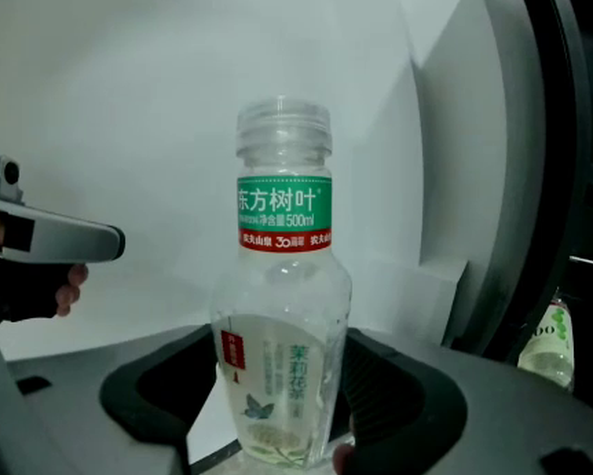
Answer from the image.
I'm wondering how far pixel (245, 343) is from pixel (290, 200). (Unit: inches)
2.1 in.

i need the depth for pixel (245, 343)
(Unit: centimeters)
7.0 cm.

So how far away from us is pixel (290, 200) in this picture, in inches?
2.7 in.

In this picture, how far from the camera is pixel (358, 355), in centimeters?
7.3 cm.

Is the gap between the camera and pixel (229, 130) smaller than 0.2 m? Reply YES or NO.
NO.

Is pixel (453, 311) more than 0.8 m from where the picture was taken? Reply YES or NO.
NO.

